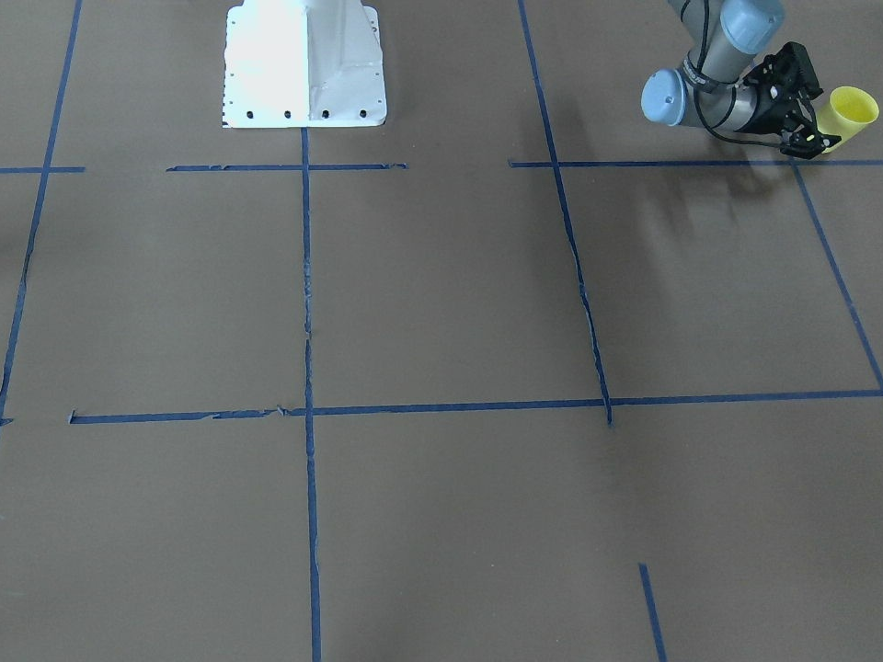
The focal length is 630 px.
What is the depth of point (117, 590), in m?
0.739
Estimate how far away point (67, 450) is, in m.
0.805
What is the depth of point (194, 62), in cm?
107.3
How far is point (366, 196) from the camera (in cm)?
97.8
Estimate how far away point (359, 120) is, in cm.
102.3
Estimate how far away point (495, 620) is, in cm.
74.4
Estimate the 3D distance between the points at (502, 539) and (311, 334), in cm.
36.4
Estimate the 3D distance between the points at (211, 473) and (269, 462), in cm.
7.3
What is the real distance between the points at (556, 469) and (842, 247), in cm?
60.6
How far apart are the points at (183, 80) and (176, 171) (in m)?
0.193
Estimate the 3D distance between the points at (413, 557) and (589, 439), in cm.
28.2
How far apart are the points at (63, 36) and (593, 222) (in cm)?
93.6
